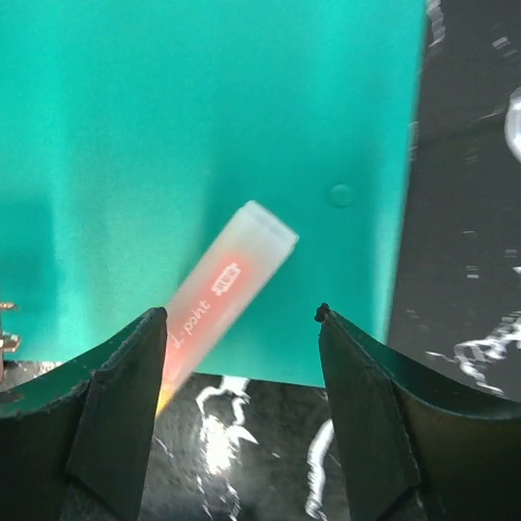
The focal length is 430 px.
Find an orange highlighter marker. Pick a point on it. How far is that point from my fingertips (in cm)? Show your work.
Where the fingertips would meet: at (240, 320), depth: about 14.9 cm
Orange highlighter marker: at (254, 243), depth: about 14.5 cm
Forward = object depth - fingertip depth = 14.5 - 14.9 = -0.4 cm
Right of the fingertips: about 0.5 cm
Down from the fingertips: about -2.7 cm
Straight-line distance = sqrt(forward^2 + right^2 + down^2) = sqrt((-0.4)^2 + 0.5^2 + (-2.7)^2) = 2.8 cm
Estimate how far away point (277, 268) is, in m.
0.160
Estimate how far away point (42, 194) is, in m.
0.159
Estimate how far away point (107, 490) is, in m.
0.088
